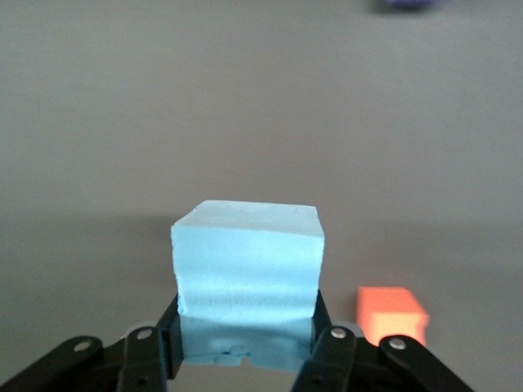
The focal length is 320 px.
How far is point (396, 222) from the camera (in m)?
0.410
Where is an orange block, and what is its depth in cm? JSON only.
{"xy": [387, 310], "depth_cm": 37.6}
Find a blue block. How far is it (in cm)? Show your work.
Pixel: (248, 257)
Endpoints: (176, 280), (317, 289)
Size in pixels = sqrt((317 - 176)**2 + (289 - 280)**2) = 141 px
Physical size ~ 5.7 cm
Depth = focal length * physical size / size in pixels = 320 * 5.7 / 141 = 12.9 cm
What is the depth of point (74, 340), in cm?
10.6
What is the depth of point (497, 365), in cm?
44.3
